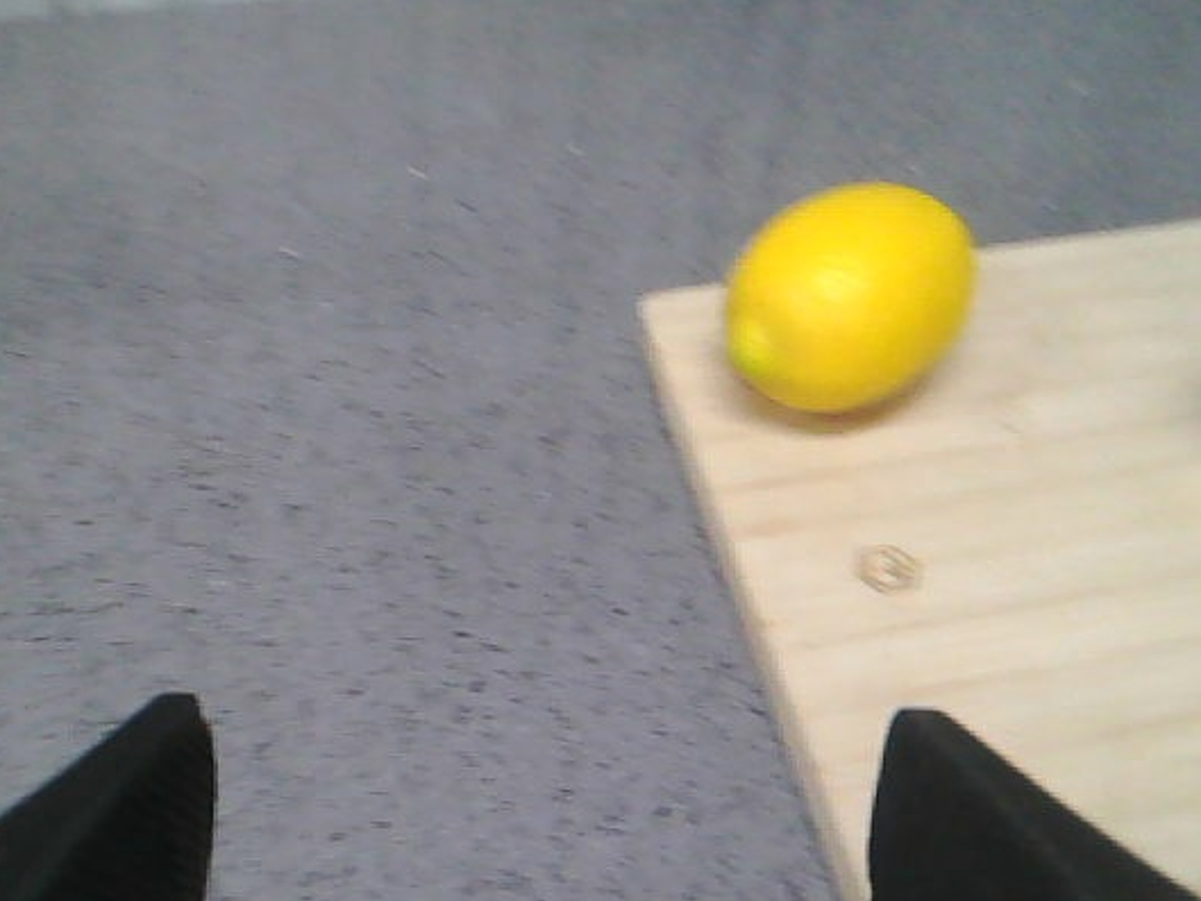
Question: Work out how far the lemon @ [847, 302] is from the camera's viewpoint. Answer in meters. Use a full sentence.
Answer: The estimated depth of the lemon @ [847, 302] from the camera is 0.316 m.

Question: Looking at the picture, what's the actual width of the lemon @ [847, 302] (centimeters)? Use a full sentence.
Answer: Side to side, the width of the lemon @ [847, 302] is about 7.0 cm.

